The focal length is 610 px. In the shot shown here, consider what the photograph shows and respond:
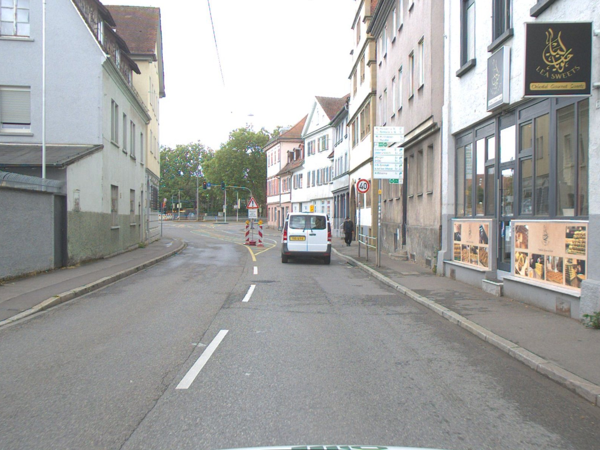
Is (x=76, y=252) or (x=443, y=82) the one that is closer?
(x=443, y=82)

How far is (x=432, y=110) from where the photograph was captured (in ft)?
57.6

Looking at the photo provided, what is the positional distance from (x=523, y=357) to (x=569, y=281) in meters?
3.20

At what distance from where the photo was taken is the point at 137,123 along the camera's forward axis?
31959 mm

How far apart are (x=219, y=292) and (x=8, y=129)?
657 inches

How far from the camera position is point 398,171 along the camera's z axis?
20218 mm

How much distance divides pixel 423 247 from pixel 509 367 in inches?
526

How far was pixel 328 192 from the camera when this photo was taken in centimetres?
5828

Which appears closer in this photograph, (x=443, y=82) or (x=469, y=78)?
(x=469, y=78)

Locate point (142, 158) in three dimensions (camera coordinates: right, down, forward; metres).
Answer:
(-8.98, -3.61, 34.64)

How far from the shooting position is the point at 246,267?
20878mm

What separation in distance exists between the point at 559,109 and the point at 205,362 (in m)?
7.27

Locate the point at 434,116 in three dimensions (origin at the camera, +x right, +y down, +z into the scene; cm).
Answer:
(392, -299, 1753)

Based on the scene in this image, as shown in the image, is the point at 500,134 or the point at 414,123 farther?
the point at 414,123

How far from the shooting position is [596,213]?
28.5 feet

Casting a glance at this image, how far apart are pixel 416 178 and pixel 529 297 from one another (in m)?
10.7

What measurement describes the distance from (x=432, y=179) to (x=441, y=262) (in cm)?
352

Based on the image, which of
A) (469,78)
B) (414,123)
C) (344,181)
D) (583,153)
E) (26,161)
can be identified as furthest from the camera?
(344,181)

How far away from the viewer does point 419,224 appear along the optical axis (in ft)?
67.6

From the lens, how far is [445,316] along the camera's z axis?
10.6 metres

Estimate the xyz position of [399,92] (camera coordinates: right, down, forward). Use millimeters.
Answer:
(3803, -4840, 23105)

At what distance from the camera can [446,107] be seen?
54.3 ft

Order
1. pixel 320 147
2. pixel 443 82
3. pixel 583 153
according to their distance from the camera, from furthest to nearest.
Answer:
pixel 320 147 → pixel 443 82 → pixel 583 153
